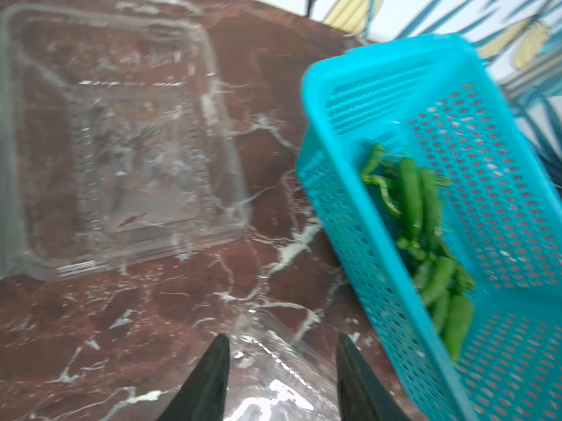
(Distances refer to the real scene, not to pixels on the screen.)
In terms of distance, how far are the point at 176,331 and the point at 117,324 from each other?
43mm

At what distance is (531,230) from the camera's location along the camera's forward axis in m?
0.28

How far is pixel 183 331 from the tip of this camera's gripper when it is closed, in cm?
13.6

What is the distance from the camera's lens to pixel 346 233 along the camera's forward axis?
21.2 cm

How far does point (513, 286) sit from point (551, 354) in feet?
0.28

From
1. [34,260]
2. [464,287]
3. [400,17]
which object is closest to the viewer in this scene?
[34,260]

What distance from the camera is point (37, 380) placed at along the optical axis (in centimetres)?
15.8

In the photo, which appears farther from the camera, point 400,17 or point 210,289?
point 400,17

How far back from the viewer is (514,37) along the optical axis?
447mm

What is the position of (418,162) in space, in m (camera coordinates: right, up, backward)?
(0.204, 0.066, -0.350)

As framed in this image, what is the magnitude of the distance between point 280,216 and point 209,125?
0.377 feet

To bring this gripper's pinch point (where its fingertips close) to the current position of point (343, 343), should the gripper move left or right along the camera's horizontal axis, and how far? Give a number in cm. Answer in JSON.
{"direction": "right", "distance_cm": 2.3}

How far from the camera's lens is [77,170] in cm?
19.3

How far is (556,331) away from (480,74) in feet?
0.93

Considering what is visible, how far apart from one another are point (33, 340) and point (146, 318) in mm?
69

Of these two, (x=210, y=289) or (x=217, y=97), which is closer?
(x=210, y=289)

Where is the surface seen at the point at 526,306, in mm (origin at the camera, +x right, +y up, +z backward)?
(314, -115, -302)

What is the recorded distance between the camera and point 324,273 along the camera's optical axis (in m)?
0.26

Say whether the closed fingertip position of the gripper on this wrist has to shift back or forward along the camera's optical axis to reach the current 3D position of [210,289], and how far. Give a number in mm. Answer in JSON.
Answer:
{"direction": "forward", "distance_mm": 115}

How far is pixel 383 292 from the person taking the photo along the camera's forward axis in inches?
7.71

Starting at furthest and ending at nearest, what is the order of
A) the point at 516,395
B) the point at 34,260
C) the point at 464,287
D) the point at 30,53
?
the point at 464,287 → the point at 516,395 → the point at 30,53 → the point at 34,260

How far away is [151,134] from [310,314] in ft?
0.74

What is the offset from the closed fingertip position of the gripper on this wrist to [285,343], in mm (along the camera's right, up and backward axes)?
(4, -68, -129)

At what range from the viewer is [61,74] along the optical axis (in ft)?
0.67

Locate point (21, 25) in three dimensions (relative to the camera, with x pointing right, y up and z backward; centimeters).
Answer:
(-22.2, 14.9, -20.1)

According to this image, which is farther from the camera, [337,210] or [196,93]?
[196,93]

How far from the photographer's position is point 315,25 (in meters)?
0.34
